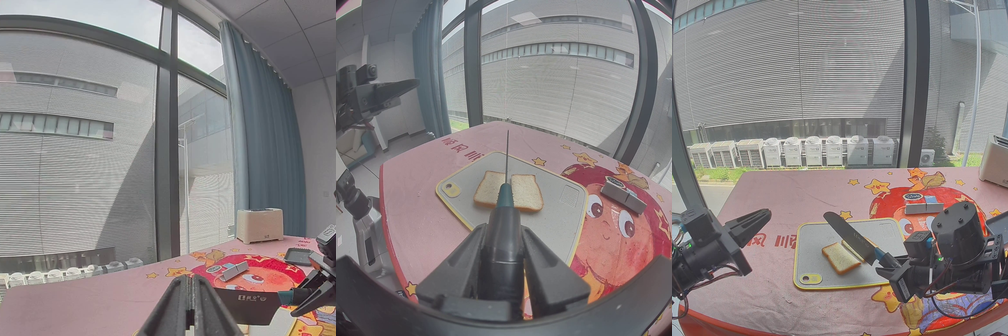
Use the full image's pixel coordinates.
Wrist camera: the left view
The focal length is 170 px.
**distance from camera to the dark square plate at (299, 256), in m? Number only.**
0.438

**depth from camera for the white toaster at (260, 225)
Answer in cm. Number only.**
68.5

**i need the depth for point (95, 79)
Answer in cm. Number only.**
93.5

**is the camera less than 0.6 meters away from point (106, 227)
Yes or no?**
No.

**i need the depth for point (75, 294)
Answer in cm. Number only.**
30.3

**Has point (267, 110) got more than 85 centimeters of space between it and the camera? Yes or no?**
Yes.

